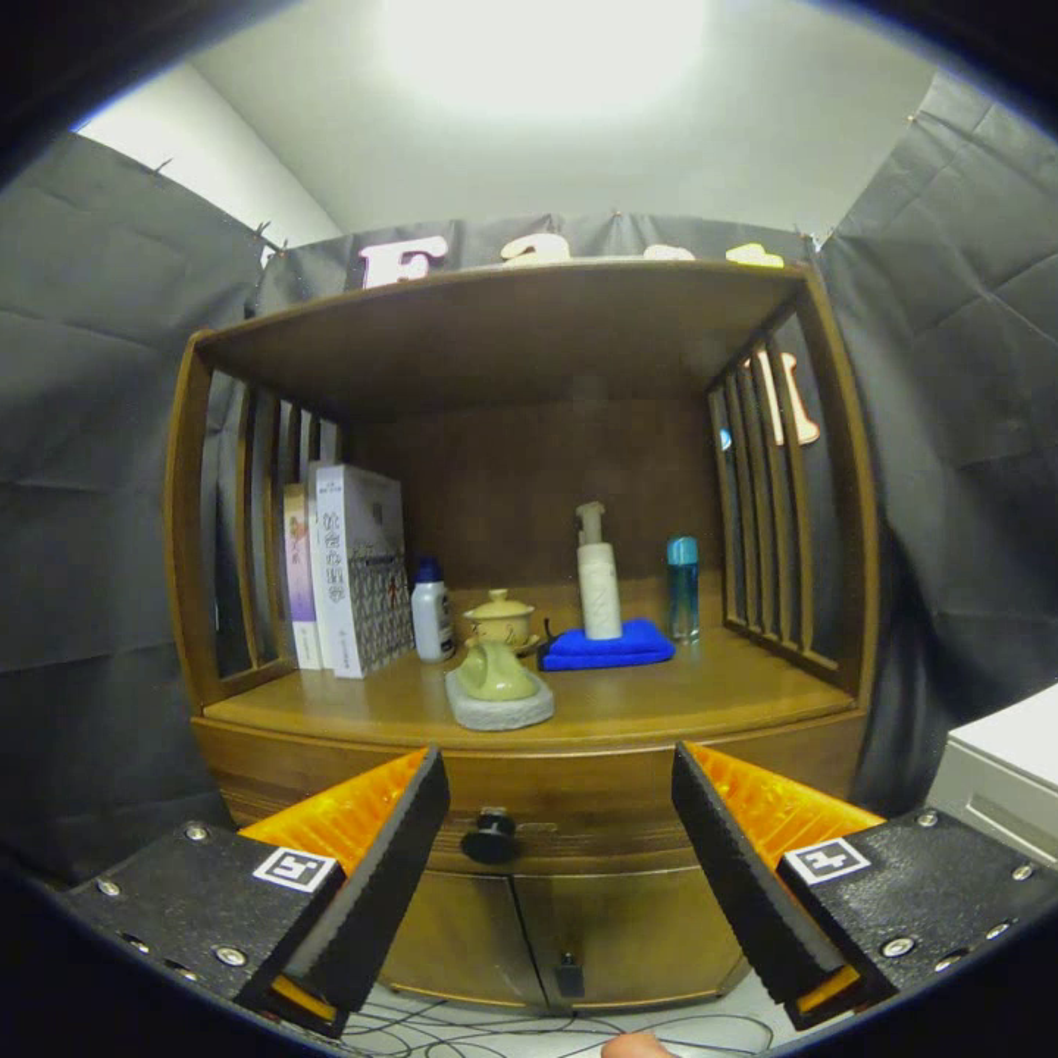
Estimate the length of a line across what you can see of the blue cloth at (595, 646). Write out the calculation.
Physical size ≈ 12.3 cm
Opposite edges: (548, 651), (667, 639)
Size in pixels = √((667 − 548)² + (651 − 639)²) = 120 px
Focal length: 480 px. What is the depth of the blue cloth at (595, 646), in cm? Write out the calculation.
Distance from the camera = focal length × physical size ÷ size in pixels = 480 × 12.3 ÷ 120 = 49.2 cm
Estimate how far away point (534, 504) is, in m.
0.65
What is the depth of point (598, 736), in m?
0.30
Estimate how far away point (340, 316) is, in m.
0.34
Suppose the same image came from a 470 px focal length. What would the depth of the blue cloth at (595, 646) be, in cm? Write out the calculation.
Distance from the camera = focal length × physical size ÷ size in pixels = 470 × 12.3 ÷ 120 = 48.2 cm
